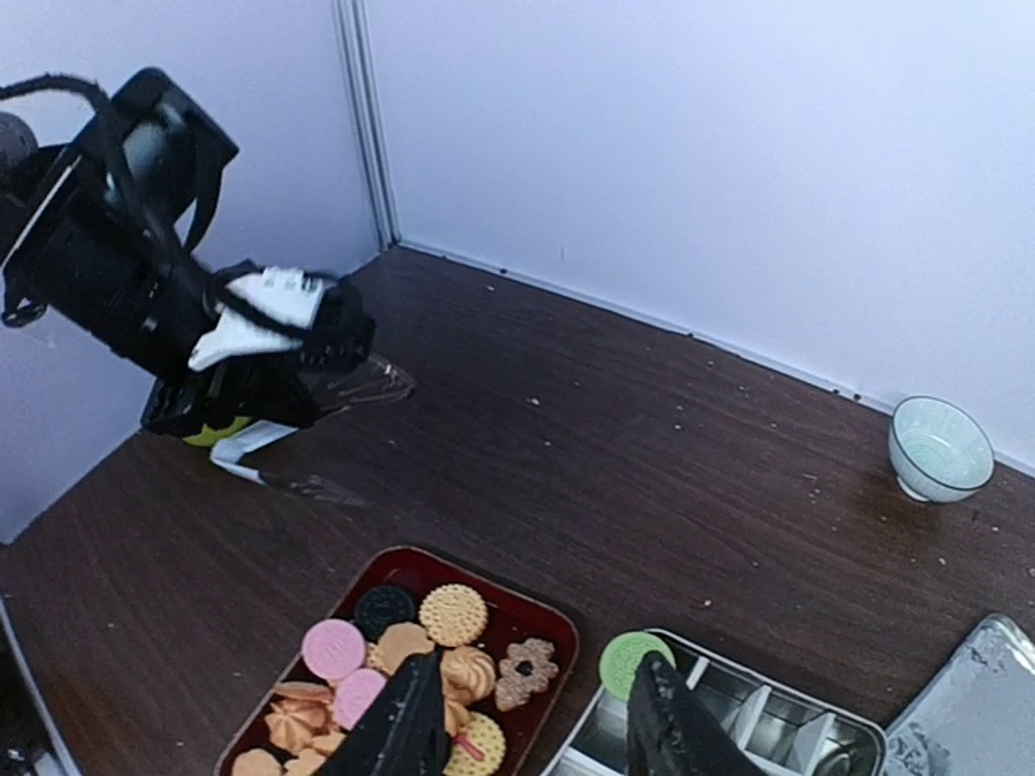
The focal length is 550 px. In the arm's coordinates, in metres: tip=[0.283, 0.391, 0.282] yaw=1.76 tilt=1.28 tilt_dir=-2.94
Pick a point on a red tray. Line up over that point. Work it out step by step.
Red tray: pixel (519, 618)
Where the gripper would land: below the picture
Offset right in the picture ≈ -0.022 m
Offset up in the picture ≈ 0.135 m
Picture right, in the arm's axes = (cos(yaw), sin(yaw)) = (cos(1.76), sin(1.76)) = (-0.188, 0.982)
Picture up, in the arm's axes = (-sin(yaw), cos(yaw)) = (-0.982, -0.188)
Move = offset right × picture right + offset up × picture up = -0.022 × (-0.188, 0.982) + 0.135 × (-0.982, -0.188) = (-0.128, -0.047) m
Goal = tip + move = (0.283, 0.391) + (-0.128, -0.047) = (0.155, 0.344) m
Distance to move = √((-0.128)² + (-0.047)²) = 0.136 m
Lined up before moving (within 0.02 m)? 0.136 ≥ 0.02, so no
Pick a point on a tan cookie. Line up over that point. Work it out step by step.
Tan cookie: pixel (455, 613)
Where the gripper would land: below the picture
Offset right in the picture ≈ -0.066 m
Offset up in the picture ≈ 0.134 m
Picture right, in the arm's axes = (cos(yaw), sin(yaw)) = (cos(1.76), sin(1.76)) = (-0.188, 0.982)
Picture up, in the arm's axes = (-sin(yaw), cos(yaw)) = (-0.982, -0.188)
Move = offset right × picture right + offset up × picture up = -0.066 × (-0.188, 0.982) + 0.134 × (-0.982, -0.188) = (-0.119, -0.090) m
Goal = tip + move = (0.283, 0.391) + (-0.119, -0.090) = (0.164, 0.301) m
Distance to move = √((-0.119)² + (-0.090)²) = 0.149 m
Lined up before moving (within 0.02 m)? 0.149 ≥ 0.02, so no
